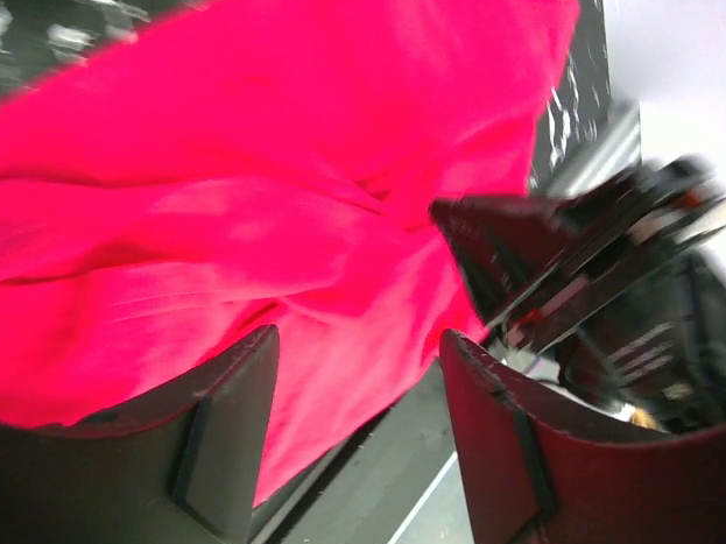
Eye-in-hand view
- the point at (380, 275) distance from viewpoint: 288 mm.
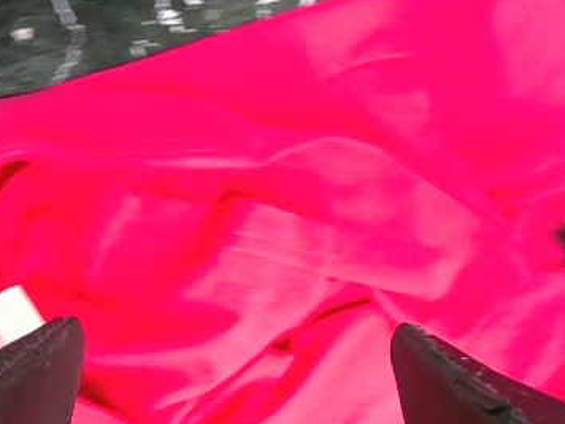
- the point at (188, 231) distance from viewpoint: 260 mm.
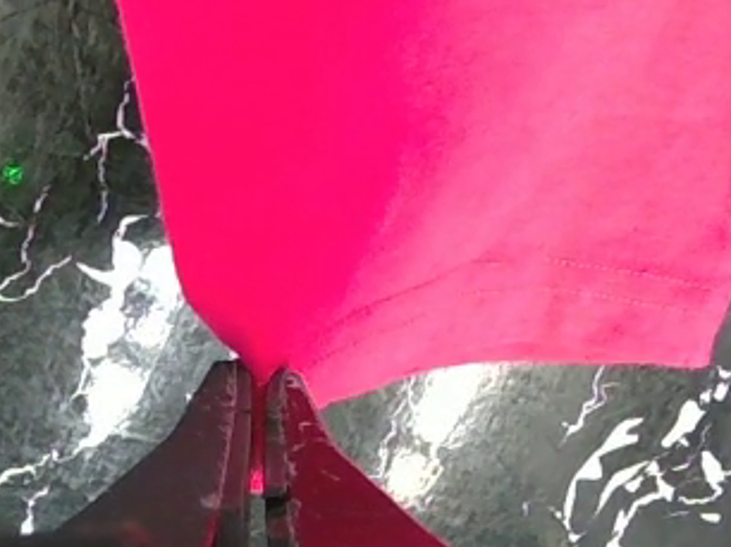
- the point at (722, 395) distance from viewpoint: 260 mm.
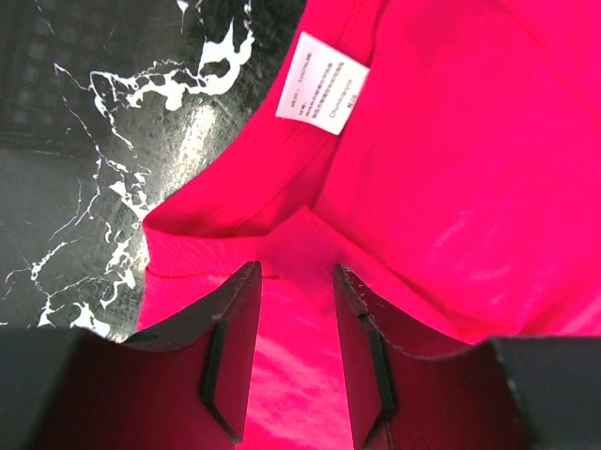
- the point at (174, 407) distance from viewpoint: 56 mm.
